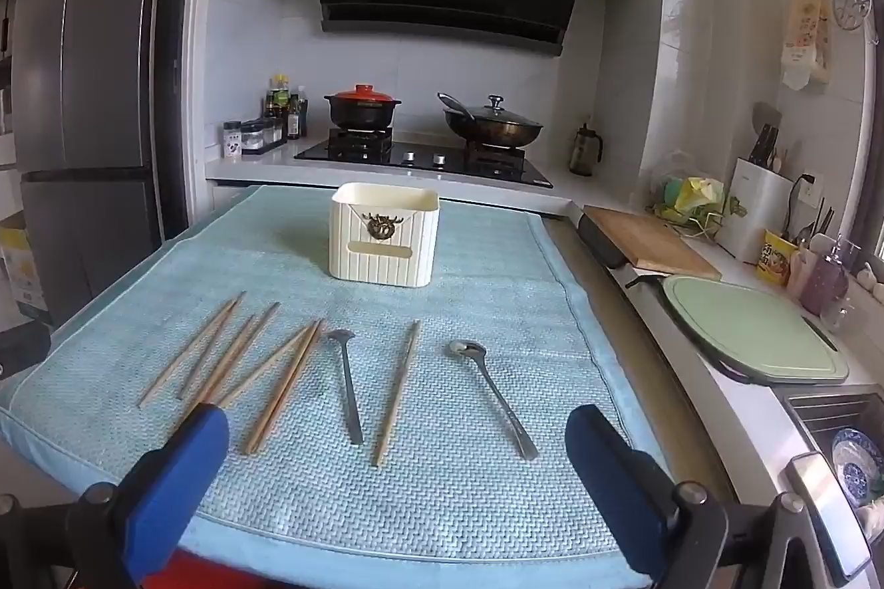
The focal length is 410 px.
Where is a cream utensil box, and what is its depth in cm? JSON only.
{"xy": [385, 228], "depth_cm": 58.8}
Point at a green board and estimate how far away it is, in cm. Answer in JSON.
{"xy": [747, 315], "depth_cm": 48.0}
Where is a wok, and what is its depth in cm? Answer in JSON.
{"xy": [492, 125], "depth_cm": 109.9}
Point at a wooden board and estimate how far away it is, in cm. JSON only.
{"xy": [651, 246], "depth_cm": 67.8}
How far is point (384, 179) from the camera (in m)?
1.026
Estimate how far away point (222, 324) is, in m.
0.502
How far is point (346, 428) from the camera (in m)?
0.377
